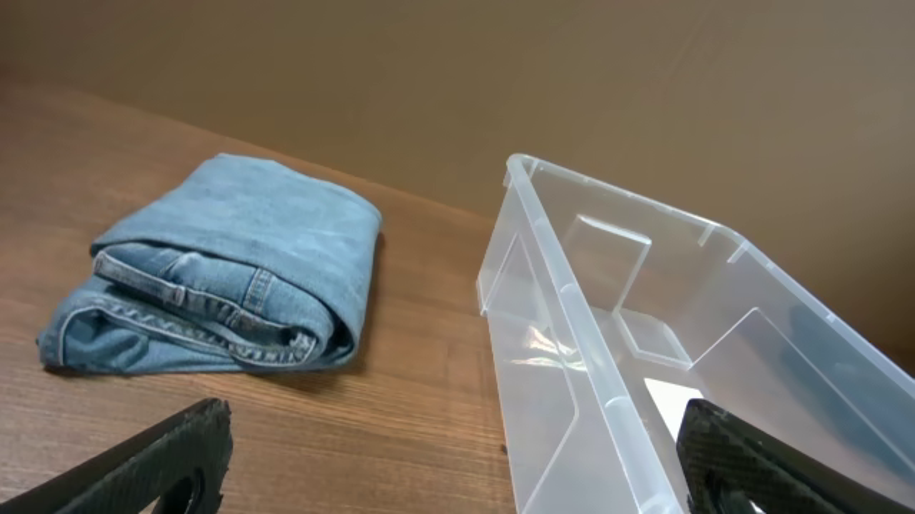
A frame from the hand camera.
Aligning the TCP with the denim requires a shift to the left.
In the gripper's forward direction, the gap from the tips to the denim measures 17.3cm.
